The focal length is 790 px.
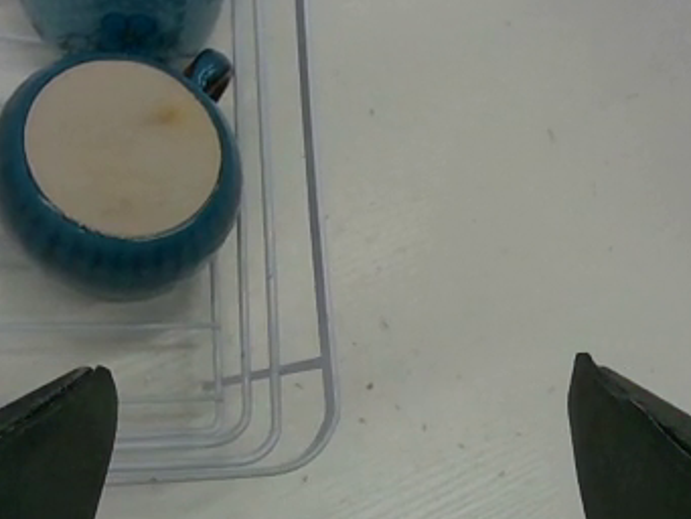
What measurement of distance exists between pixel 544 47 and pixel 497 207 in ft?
0.333

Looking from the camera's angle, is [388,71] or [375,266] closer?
[375,266]

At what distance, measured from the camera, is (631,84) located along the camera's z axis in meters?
0.446

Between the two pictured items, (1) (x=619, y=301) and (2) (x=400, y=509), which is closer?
(2) (x=400, y=509)

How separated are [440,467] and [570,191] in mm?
162

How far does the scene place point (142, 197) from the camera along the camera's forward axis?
25.7cm

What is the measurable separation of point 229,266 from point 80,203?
106mm

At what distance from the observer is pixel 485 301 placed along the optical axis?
0.382 meters

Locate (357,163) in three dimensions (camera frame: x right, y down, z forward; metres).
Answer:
(0.006, -0.046, 0.380)

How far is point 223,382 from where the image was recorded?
1.098 ft

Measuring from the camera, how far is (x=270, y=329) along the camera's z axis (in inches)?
13.56

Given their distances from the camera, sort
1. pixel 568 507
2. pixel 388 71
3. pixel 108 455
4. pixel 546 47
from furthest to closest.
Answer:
pixel 546 47 → pixel 388 71 → pixel 568 507 → pixel 108 455

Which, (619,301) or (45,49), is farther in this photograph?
(619,301)

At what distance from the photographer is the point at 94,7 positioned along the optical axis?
29.3 centimetres

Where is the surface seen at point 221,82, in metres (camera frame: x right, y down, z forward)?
(-0.048, -0.068, 0.311)

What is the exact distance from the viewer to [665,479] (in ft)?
0.314

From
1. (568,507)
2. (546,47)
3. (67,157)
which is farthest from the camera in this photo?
(546,47)

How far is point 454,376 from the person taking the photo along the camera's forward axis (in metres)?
0.368

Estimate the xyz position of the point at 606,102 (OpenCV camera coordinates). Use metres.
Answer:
(0.146, -0.087, 0.438)

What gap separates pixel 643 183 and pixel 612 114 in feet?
0.138

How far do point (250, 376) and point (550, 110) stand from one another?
21.7 centimetres

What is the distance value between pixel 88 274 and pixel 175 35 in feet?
0.358

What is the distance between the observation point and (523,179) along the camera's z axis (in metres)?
0.408
